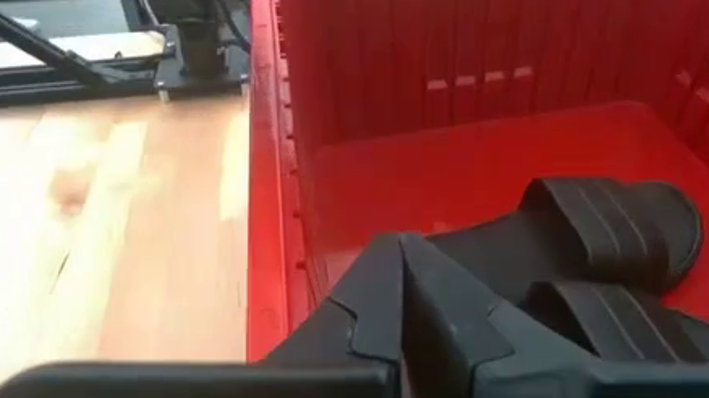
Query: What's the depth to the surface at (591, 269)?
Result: The camera is 39 cm from the surface at (591, 269).
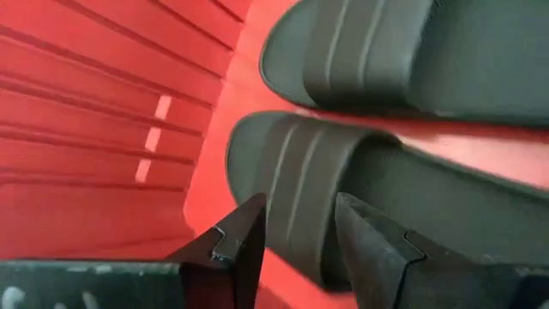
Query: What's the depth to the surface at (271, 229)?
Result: The camera is 17 cm from the surface at (271, 229).
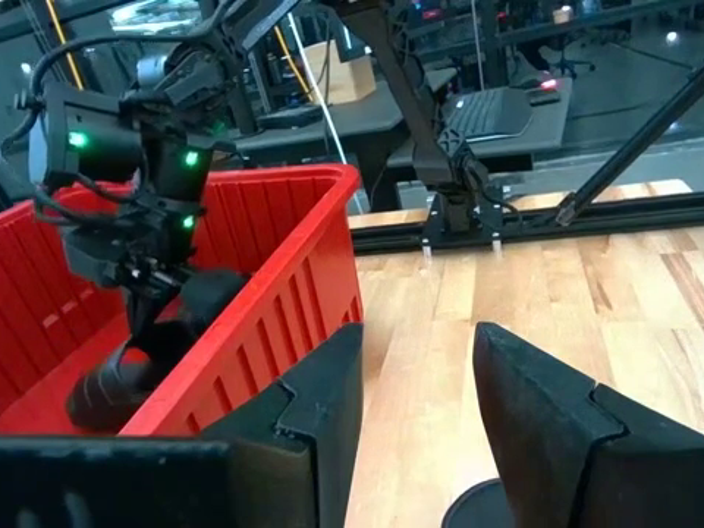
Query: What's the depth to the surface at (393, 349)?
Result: The camera is 59 cm from the surface at (393, 349).
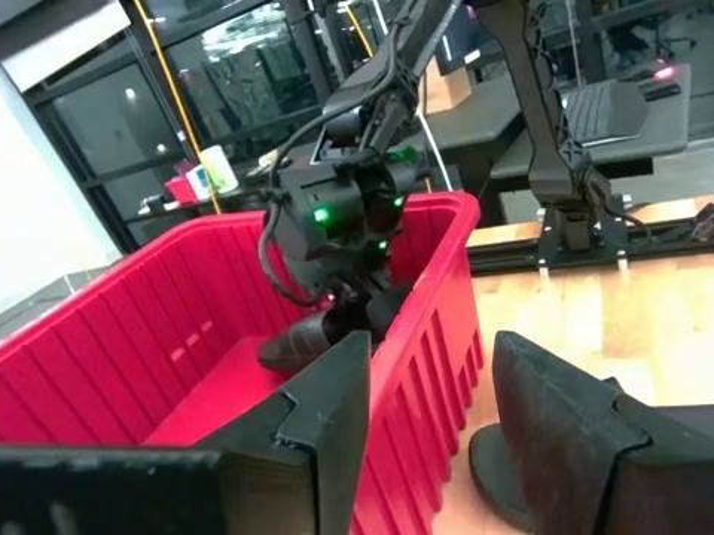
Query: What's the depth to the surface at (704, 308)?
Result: The camera is 56 cm from the surface at (704, 308).
